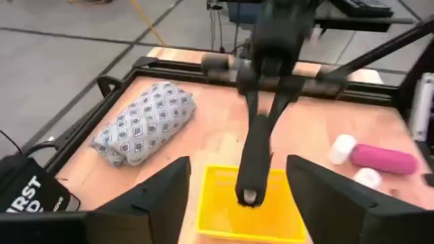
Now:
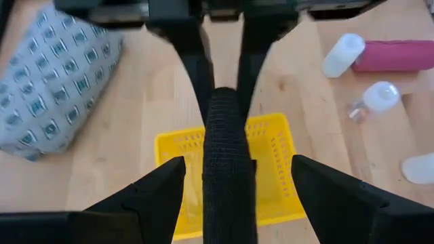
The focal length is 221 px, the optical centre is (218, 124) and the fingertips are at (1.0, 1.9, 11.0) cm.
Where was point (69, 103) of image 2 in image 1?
[154, 134]
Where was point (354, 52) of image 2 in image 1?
[349, 147]
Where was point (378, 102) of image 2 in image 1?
[365, 182]
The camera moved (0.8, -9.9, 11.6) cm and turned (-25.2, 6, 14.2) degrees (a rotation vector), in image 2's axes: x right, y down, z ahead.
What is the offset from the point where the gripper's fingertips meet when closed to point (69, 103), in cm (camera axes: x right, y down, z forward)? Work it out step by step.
In image 1: (154, 134)
Lens distortion: small
With the camera's turn undone = (154, 134) rotated by (25.2, -6, -14.2) degrees = (115, 53)
Disparity in y = 53 − 103 = -50 px
Pixels from centre = 53 − 124 = -71 px
Depth = (focal length × move down − pixels from centre × move ahead) / disparity = (221 × (-9.9) − (-71) × 11.6) / (-50) = (-2187.9 − (-823.6)) / (-50) = -1364.3 / (-50) = 27.3 cm
Right of the camera ≈ -18.7 cm
Down from the camera ≈ -2.6 cm
From the fingertips = (right, down, depth) − fingertips = (-18.7, -2.6, 27.3) − (1.0, 1.9, 11.0) = (-19.7, -4.5, 16.3) cm
Between the fingers? no
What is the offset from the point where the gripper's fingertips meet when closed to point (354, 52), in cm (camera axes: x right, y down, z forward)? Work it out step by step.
In image 1: (349, 147)
Lens distortion: small
With the camera's turn undone = (349, 147) rotated by (25.2, -6, -14.2) degrees = (318, 17)
Disparity in x = 318 − 354 = -36 px
Pixels from centre = 318 − 218 = 100 px
Depth = (focal length × move right − pixels from centre × move ahead) / disparity = (221 × 0.8 − 100 × 11.6) / (-36) = (176.8 − 1160) / (-36) = -983.2 / (-36) = 27.3 cm
Right of the camera ≈ 17.1 cm
Down from the camera ≈ -9.0 cm
From the fingertips = (right, down, depth) − fingertips = (17.1, -9.0, 27.3) − (1.0, 1.9, 11.0) = (16.1, -10.9, 16.3) cm
Between the fingers? no
